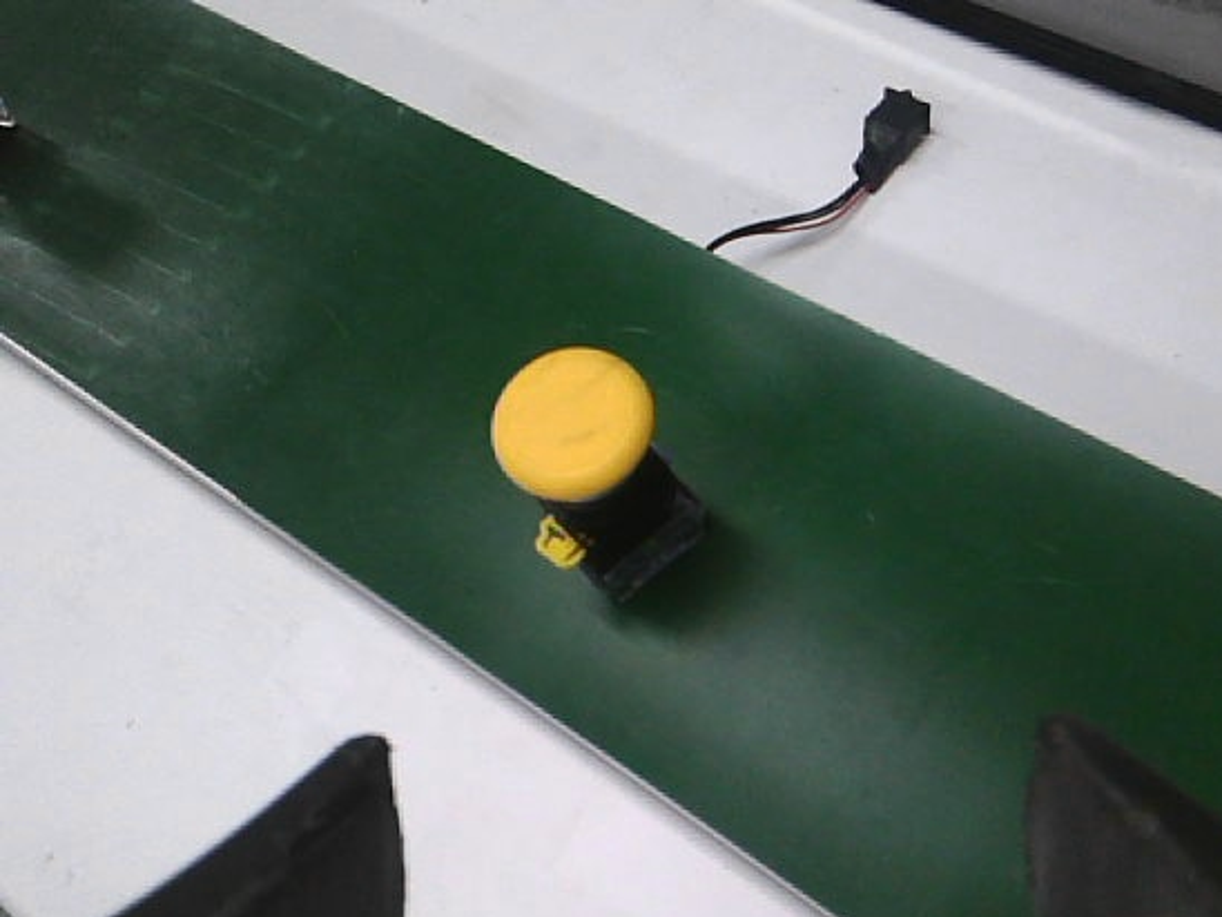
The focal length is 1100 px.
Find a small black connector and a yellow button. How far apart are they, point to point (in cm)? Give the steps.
Small black connector: at (895, 128), depth ≈ 43.2 cm
Yellow button: at (571, 425), depth ≈ 25.2 cm
Difference across the image ≈ 16.7 cm
Depth difference = 43.2 - 25.2 = 18.0 cm
Straight-line distance = √(difference across the image² + depth difference²) = √(16.7² + 18.0²) = 24.6 cm
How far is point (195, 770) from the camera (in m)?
0.383
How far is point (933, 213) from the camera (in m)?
0.427
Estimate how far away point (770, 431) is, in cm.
32.3
